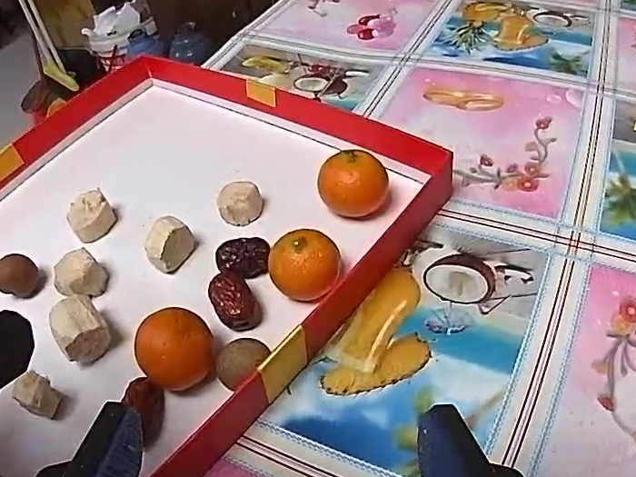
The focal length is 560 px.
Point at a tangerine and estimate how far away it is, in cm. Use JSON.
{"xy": [304, 263], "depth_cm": 24.0}
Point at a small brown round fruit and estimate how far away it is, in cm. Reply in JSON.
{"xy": [243, 354], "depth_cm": 22.1}
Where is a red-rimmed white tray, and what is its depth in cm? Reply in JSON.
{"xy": [158, 133], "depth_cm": 36.2}
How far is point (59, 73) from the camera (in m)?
1.99
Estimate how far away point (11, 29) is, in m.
3.11
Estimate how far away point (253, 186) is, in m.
0.29
